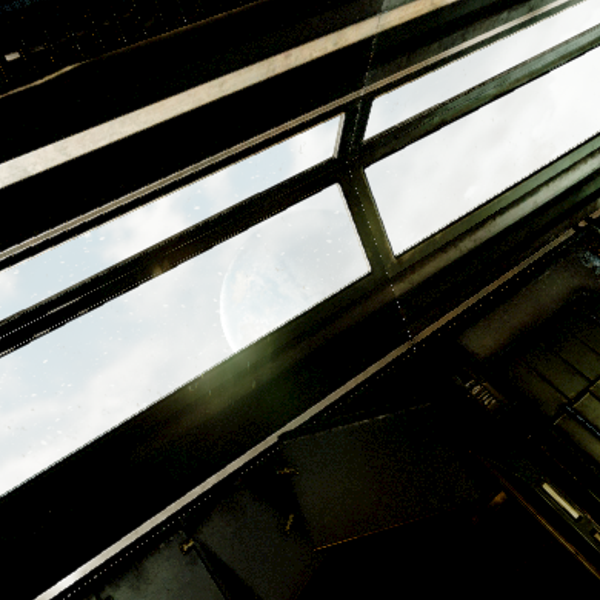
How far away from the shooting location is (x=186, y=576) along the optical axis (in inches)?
92.6

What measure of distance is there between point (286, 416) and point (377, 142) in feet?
5.57

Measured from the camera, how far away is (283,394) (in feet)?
9.28

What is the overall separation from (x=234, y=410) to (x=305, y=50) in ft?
5.83

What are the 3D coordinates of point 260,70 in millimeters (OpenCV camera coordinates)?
(-179, -944, 2084)

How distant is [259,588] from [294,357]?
1.21 meters

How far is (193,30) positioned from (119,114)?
403 millimetres

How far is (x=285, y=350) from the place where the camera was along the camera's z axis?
9.26ft

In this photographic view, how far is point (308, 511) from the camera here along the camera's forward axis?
2.59 metres

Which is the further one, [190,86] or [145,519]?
[145,519]

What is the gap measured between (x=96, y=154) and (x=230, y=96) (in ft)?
2.02

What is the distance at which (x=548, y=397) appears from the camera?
3.27 m

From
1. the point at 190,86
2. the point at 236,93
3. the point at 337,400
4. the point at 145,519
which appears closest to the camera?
the point at 190,86

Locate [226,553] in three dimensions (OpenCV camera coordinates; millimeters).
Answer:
(-384, 1302, 2431)

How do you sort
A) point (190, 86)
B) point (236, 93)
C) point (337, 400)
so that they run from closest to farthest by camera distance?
point (190, 86) < point (236, 93) < point (337, 400)

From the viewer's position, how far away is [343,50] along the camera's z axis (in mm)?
2348

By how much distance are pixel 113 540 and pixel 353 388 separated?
63.7 inches

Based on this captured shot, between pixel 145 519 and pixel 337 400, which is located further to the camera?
pixel 337 400

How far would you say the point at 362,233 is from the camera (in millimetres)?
3074

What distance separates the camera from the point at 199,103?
6.48 feet

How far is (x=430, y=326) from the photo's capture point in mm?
3392

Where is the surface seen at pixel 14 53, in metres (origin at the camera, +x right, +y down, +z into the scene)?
(-0.92, -0.79, 1.50)

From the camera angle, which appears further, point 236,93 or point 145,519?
point 145,519
